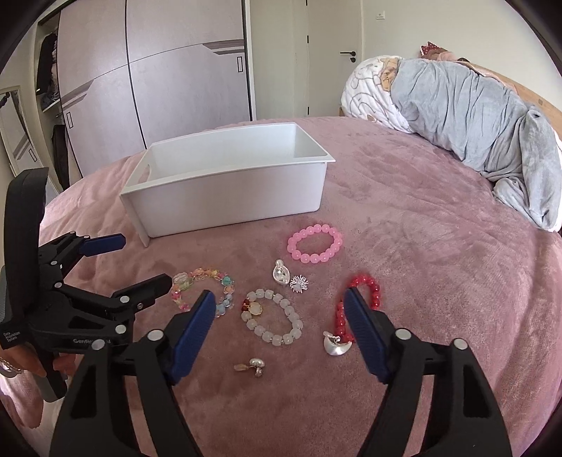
Which one's nearer, the surface at (194, 90) or the surface at (445, 292)? Format: JSON Answer: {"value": "surface at (445, 292)"}
Length of the straight line joining the surface at (434, 244) and the surface at (149, 112)? In inches, please. Format: JSON Answer: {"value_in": 71.7}
Estimate how far the surface at (428, 255) lies from the surface at (417, 258) in the physical scene. In inches, please. Format: JSON Answer: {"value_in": 0.9}
